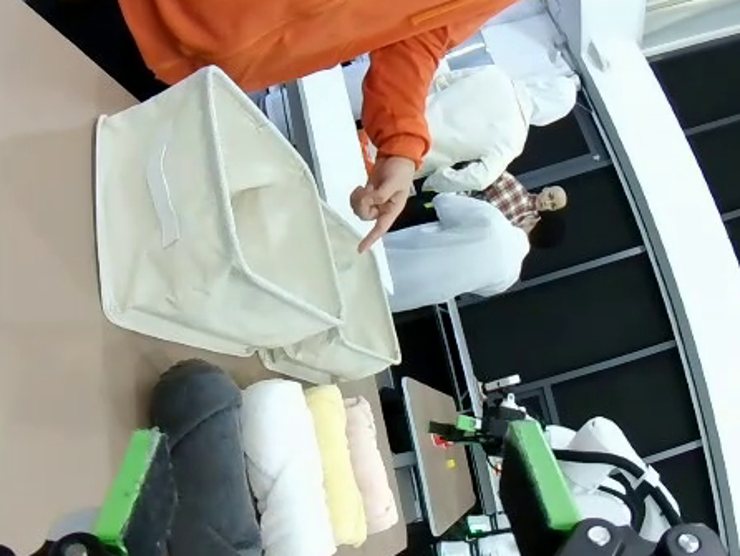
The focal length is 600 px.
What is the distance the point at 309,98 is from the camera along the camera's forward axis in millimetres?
1488

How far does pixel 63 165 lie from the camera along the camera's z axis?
18.79 inches

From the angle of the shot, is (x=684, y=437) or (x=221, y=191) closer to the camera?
(x=221, y=191)

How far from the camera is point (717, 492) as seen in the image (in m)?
3.485

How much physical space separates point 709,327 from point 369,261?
357.2 cm

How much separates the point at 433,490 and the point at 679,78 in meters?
3.926

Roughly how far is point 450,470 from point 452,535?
361 mm

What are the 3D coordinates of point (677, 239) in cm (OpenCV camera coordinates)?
(222.3, -26.9, 395.7)

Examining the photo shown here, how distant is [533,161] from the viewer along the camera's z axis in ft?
15.621

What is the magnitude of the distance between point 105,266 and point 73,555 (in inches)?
17.32

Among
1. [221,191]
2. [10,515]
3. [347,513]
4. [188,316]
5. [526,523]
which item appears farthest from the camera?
[347,513]

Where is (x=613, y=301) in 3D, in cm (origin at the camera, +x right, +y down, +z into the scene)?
(180.6, 17.3, 422.8)

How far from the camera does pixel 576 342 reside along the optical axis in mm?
4257

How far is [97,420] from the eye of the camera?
1.418 feet

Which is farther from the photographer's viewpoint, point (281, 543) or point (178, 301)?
point (281, 543)

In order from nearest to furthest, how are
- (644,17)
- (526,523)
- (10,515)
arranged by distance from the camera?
(526,523), (10,515), (644,17)

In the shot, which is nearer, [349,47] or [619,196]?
[349,47]

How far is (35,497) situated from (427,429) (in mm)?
2007

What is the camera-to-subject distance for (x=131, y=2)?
2.036ft

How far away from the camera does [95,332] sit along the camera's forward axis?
46.3 cm

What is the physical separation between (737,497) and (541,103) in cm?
292.2

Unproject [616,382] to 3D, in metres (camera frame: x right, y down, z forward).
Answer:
(1.796, 0.755, 4.092)

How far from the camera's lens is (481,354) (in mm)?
4507
